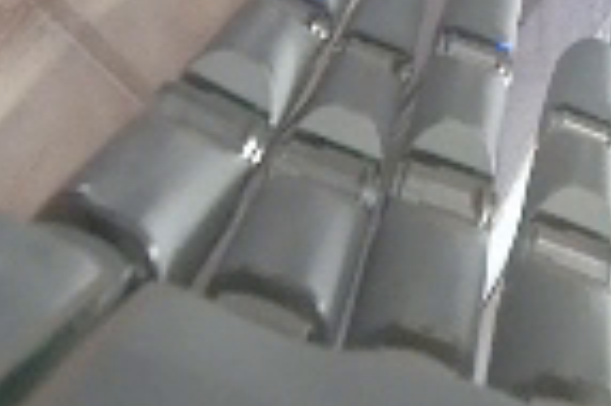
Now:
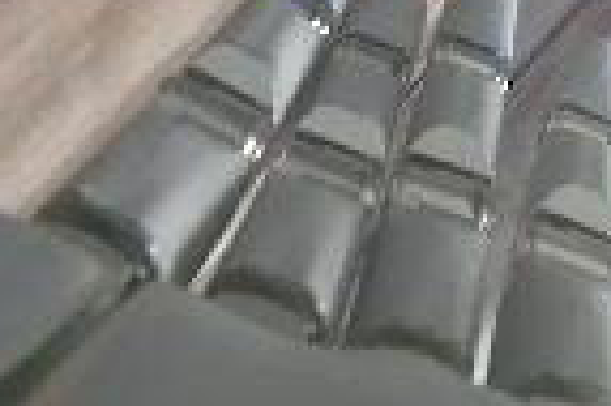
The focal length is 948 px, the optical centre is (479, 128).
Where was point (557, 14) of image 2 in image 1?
hidden
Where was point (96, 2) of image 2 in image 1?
out of view
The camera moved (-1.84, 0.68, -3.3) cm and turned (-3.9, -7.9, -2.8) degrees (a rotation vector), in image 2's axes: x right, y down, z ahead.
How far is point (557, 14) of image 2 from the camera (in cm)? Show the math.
Match in image 1: hidden, so can't triangulate
Estimated depth ≈ 67.2 cm
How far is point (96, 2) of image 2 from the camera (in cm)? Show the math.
Match in image 1: out of view, so can't triangulate
Estimated depth ≈ 61.0 cm
